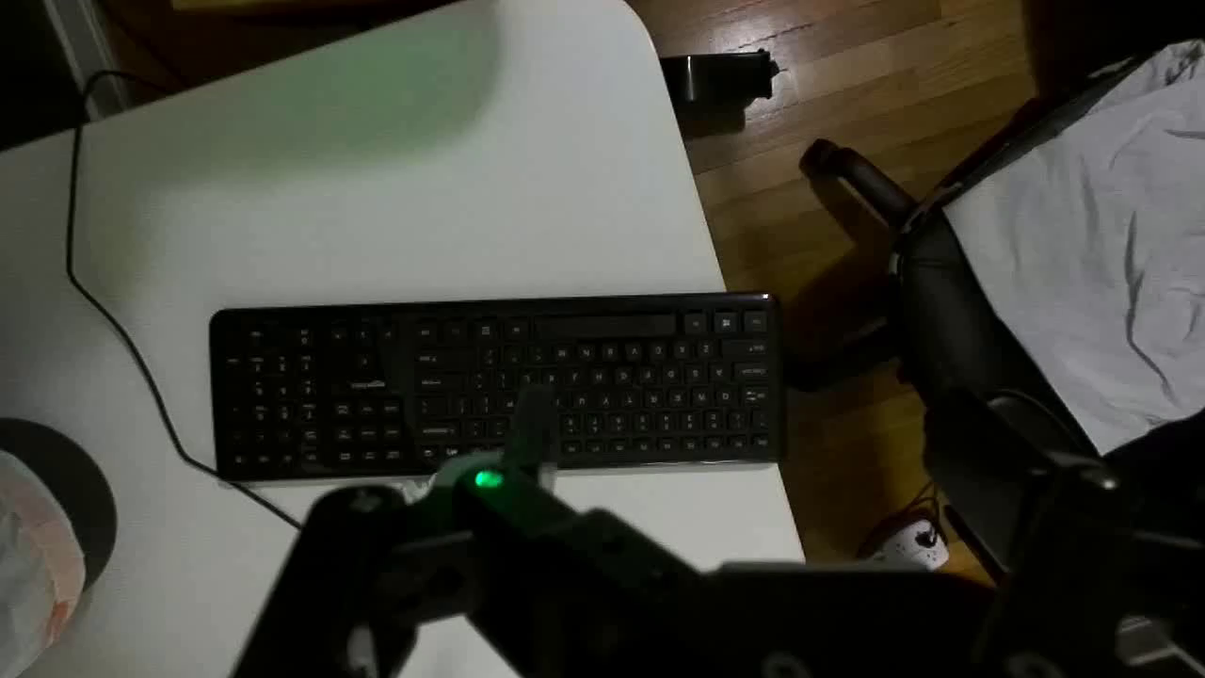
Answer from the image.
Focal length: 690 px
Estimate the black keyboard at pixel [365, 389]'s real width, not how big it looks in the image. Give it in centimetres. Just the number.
11.5
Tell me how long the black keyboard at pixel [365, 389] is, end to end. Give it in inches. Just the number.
17.7
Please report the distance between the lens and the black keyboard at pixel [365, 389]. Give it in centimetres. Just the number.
54.7
